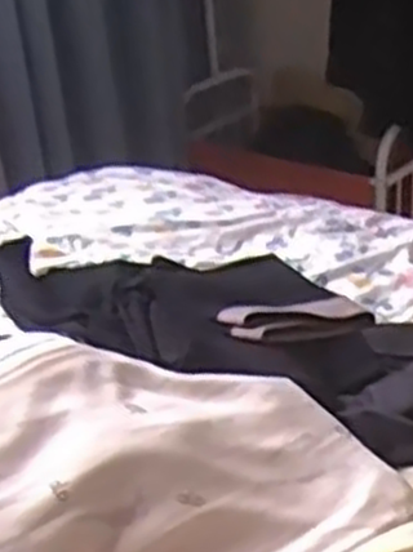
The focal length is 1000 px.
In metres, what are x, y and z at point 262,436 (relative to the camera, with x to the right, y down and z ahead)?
(0.046, 0.132, 0.811)

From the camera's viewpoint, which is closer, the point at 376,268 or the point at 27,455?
the point at 27,455

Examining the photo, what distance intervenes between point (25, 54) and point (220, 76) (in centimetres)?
59.0

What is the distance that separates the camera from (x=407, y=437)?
2.899ft

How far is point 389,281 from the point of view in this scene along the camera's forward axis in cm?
122.3

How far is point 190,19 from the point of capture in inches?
97.88

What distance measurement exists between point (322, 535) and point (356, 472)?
70 millimetres

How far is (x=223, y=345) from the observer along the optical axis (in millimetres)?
1022

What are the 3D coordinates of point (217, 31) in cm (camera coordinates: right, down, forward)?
(3.2, -58.8, 255.6)

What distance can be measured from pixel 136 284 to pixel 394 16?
45.27 inches

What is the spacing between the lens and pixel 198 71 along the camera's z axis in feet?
8.36

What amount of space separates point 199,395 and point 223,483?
10.7cm

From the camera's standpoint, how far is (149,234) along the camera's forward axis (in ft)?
4.55

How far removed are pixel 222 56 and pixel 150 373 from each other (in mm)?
1836

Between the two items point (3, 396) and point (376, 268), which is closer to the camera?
point (3, 396)

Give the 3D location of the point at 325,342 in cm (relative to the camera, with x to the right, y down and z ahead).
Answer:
(12.3, 6.8, 102.4)

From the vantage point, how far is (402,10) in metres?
2.09

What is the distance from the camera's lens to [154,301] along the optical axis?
112.8 cm

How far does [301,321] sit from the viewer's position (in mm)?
1045

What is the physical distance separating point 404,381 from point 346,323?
112 millimetres
